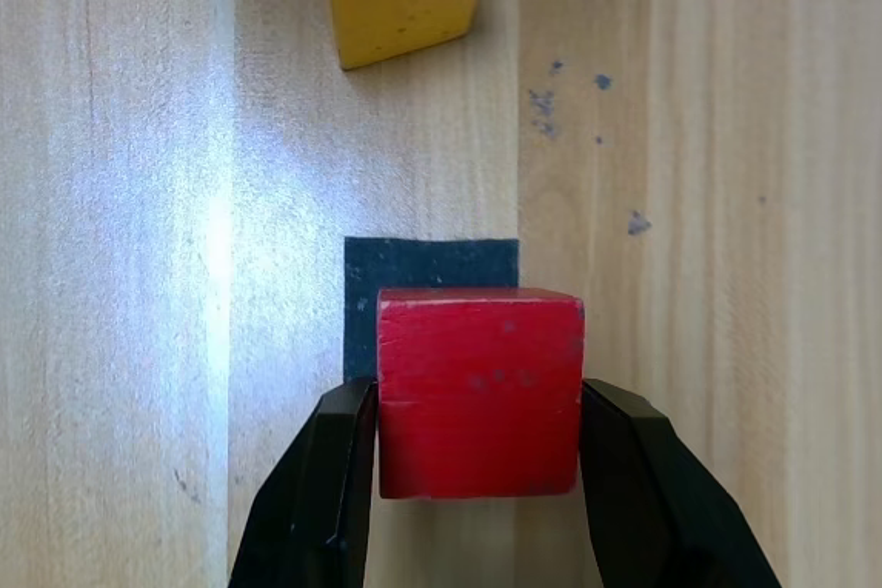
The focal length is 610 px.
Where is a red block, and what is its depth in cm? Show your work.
Location: (481, 400)
Opposite edges: (379, 393), (581, 393)
Apparent size = 581 - 379 = 202 px
Actual size ≈ 3.8 cm
Distance from the camera = focal length * actual size / apparent size = 610 * 3.8 / 202 = 11.5 cm
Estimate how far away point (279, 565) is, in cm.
7.4
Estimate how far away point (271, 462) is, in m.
0.168
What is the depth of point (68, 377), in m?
0.165
